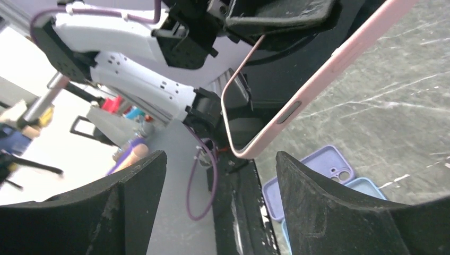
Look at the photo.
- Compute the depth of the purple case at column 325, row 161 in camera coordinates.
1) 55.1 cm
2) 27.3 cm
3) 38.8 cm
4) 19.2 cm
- 3)
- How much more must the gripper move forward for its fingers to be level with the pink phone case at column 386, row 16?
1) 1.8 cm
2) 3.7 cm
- 1)
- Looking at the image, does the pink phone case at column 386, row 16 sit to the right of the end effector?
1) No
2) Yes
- 2)
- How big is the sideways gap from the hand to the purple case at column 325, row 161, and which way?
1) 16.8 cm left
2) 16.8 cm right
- 2)
